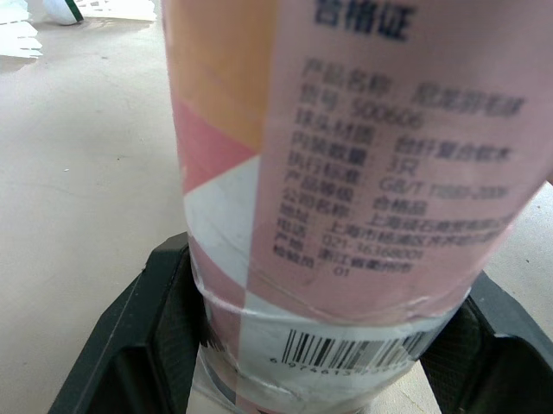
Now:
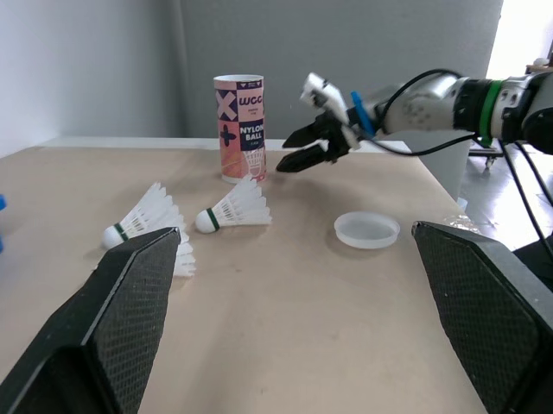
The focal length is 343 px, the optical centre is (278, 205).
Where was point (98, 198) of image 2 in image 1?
out of view
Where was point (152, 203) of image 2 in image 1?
out of view
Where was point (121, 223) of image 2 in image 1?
out of view
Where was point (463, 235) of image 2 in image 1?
on the gripper
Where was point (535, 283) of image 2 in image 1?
on the gripper
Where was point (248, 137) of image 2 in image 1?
out of view
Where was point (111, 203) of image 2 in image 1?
out of view
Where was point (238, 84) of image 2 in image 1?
out of view
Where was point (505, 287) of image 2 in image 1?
on the gripper
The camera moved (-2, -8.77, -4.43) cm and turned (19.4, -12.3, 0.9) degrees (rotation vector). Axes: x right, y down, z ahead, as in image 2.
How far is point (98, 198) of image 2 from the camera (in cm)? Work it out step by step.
Same point in image 1: out of view, so can't triangulate
Estimated depth ≈ 46.9 cm
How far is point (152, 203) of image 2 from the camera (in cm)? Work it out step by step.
Same point in image 1: out of view, so can't triangulate
Estimated depth ≈ 36.9 cm
